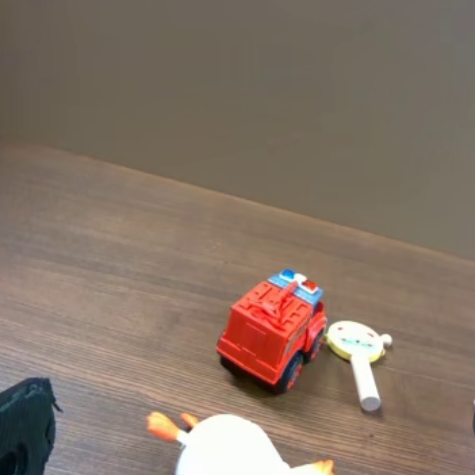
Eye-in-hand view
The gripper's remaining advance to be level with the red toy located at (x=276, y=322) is 17cm.
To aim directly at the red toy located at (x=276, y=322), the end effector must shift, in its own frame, down.
